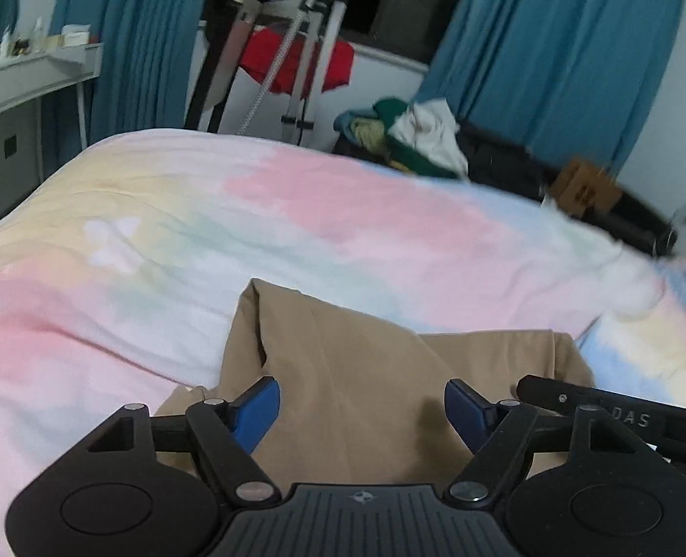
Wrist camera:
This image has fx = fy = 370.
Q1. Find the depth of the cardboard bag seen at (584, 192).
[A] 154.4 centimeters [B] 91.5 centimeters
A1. A

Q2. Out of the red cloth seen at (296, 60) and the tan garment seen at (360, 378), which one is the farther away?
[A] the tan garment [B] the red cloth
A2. B

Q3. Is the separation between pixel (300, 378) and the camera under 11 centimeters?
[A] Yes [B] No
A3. B

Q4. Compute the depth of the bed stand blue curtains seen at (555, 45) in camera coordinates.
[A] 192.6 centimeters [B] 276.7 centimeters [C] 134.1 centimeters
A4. C

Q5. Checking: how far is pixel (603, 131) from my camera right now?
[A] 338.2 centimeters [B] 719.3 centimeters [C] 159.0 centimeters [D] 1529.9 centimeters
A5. C

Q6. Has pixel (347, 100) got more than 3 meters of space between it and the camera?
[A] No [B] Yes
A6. A

